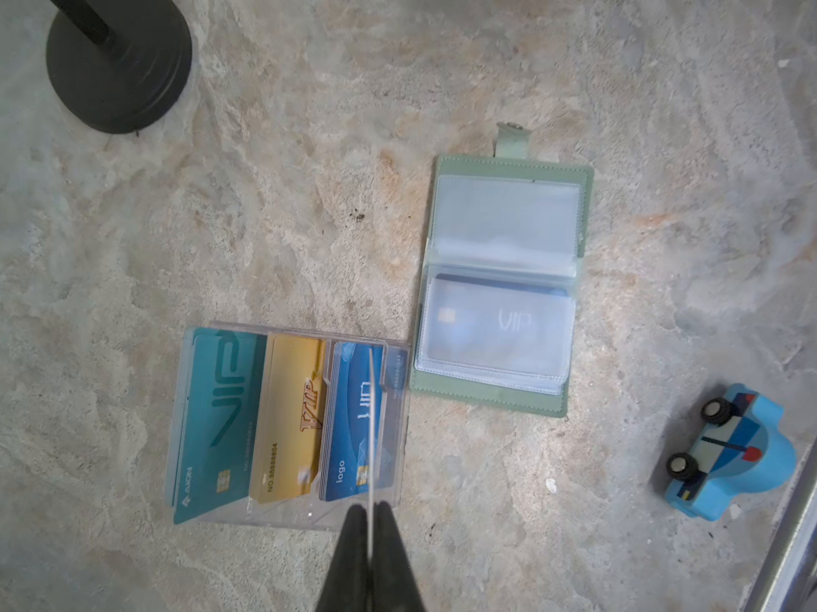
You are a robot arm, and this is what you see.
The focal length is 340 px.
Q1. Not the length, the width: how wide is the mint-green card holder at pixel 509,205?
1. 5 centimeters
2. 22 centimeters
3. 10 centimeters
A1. 3

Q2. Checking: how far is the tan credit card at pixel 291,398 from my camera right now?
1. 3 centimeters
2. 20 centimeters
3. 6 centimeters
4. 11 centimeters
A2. 2

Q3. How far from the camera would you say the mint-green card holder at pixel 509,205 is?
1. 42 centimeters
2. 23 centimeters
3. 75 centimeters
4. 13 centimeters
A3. 2

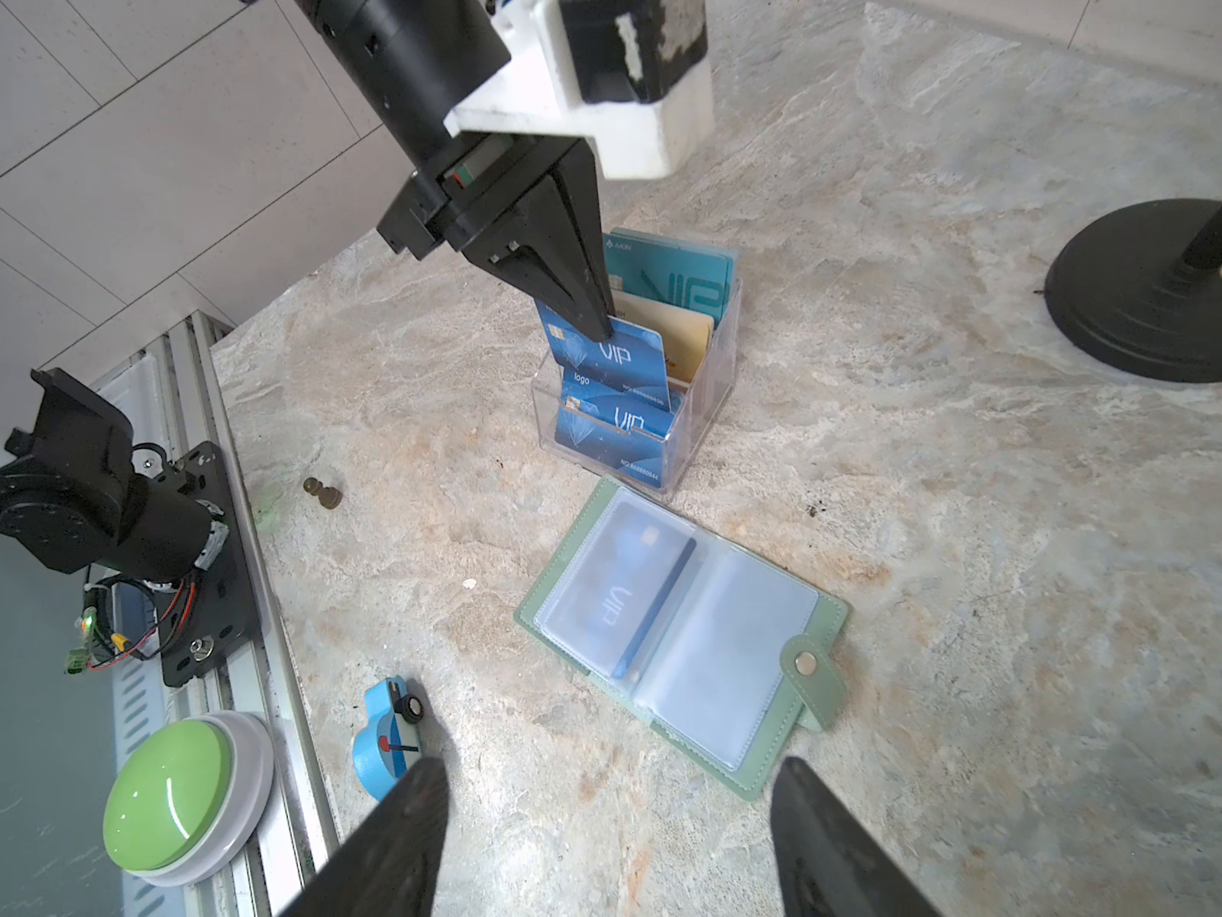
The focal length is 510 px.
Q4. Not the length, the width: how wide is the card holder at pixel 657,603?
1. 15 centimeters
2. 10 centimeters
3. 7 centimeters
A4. 2

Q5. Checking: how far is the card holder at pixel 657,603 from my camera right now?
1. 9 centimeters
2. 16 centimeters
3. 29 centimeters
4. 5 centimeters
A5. 3

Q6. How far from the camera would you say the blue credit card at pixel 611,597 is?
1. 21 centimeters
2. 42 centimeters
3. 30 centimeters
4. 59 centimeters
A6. 3

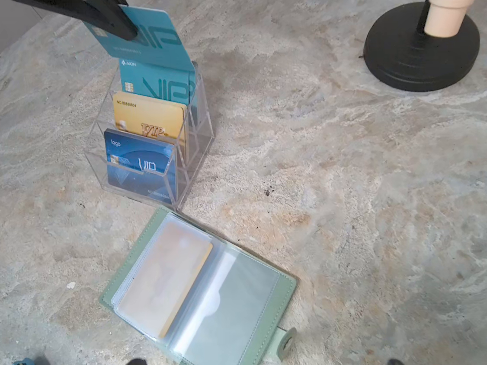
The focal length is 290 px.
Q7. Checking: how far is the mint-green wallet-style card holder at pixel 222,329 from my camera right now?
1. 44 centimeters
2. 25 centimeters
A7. 2

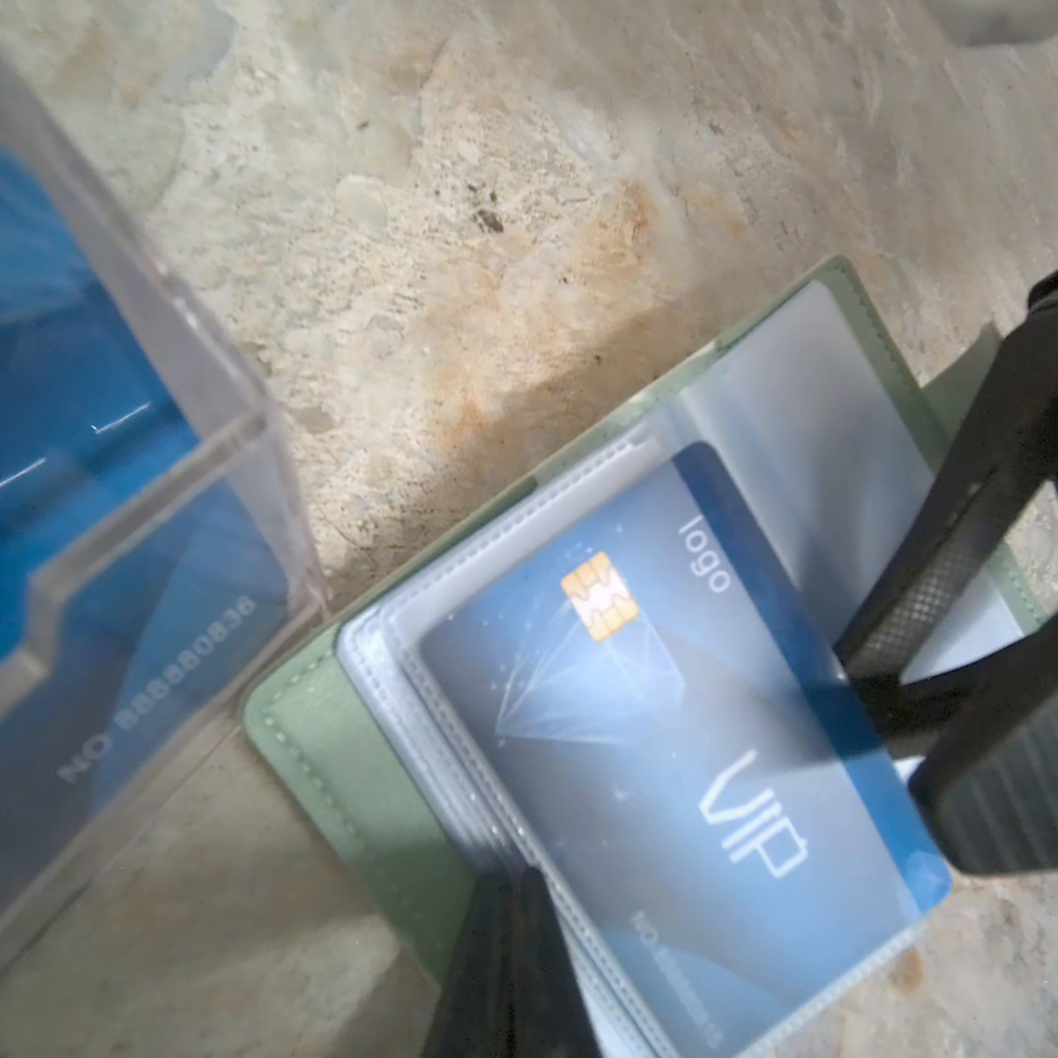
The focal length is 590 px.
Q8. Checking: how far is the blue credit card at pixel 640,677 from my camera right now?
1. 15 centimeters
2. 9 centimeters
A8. 2

